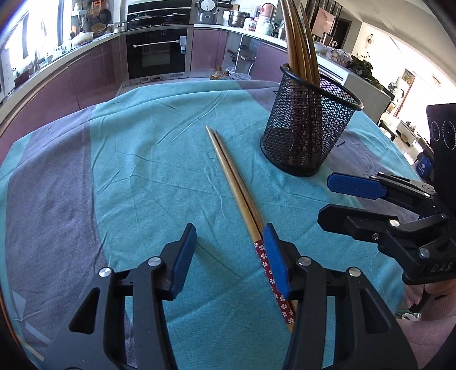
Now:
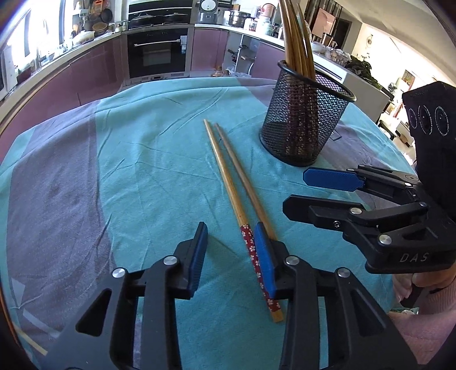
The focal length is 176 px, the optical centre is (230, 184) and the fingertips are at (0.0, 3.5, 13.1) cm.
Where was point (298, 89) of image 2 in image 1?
[302, 96]
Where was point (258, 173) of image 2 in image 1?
[259, 185]
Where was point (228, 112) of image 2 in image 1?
[227, 118]
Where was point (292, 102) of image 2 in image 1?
[296, 109]
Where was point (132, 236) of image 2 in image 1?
[129, 255]
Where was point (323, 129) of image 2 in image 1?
[327, 138]
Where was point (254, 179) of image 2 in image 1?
[255, 193]
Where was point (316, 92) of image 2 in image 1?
[321, 99]
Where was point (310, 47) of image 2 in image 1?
[314, 51]
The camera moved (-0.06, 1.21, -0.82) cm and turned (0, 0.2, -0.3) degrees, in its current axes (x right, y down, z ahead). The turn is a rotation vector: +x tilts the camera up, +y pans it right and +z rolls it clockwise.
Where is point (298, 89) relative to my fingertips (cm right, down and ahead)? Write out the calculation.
Match in image 1: (302, 96)
Lens distortion: too large to triangulate
Depth ≈ 13.0 cm
Right of the camera ≈ 6.0 cm
Down from the camera ≈ -8.4 cm
Offset = (right, down, depth) - fingertips = (6.0, -8.4, 13.0) - (0.0, 3.5, 13.1) = (6.0, -11.9, -0.1) cm
If I closed now, would that point be between the fingertips? no
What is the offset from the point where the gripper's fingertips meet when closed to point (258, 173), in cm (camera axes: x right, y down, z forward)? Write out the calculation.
Match in image 1: (259, 185)
Lens distortion: small
Corrected for the turn = (259, 185) rotated by (0, -0.2, 0.3) degrees = (258, 185)
Shift in y = 185 - 173 = 12 px
Pixels from centre = 185 - 184 = 1 px
Depth = (focal length · move down - pixels from centre · move ahead) / shift = (176 · 1.21 - 1 · (-0.82)) / 12 = (212.96 - (-0.82)) / 12 = 213.78 / 12 = 17.8 cm
Right of the camera = (x - centre x) · depth / focal length = (258 - 230) · 17.8 / 176 = 2.8 cm
Down from the camera = (y - centre y) · depth / focal length = (173 - 184) · 17.8 / 176 = -1.1 cm
Offset = (right, down, depth) - fingertips = (2.8, -1.1, 17.8) - (0.0, 3.5, 13.1) = (2.8, -4.6, 4.7) cm
If I closed now, would that point be between the fingertips? no
